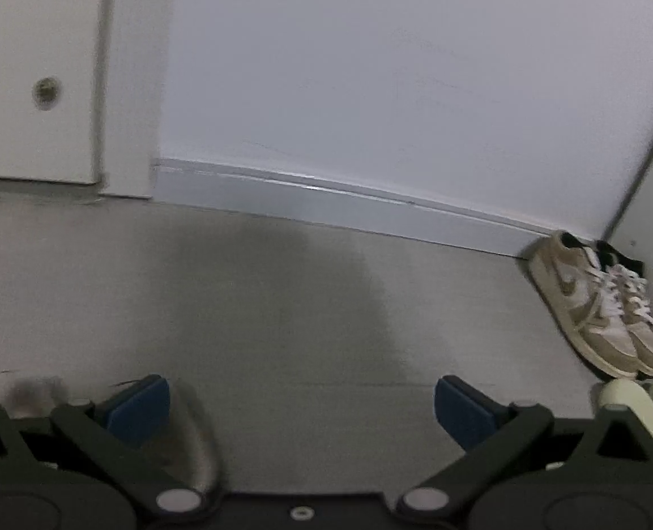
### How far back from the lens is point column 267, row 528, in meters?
That's 0.052 m.

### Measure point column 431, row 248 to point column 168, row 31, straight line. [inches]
I get 17.7 in.

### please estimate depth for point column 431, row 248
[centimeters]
60.0 cm from the camera.

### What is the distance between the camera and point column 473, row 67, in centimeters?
Estimated at 46.1 cm.

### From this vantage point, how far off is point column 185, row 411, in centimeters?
It's 30.5 cm away.

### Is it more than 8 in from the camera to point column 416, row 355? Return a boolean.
true

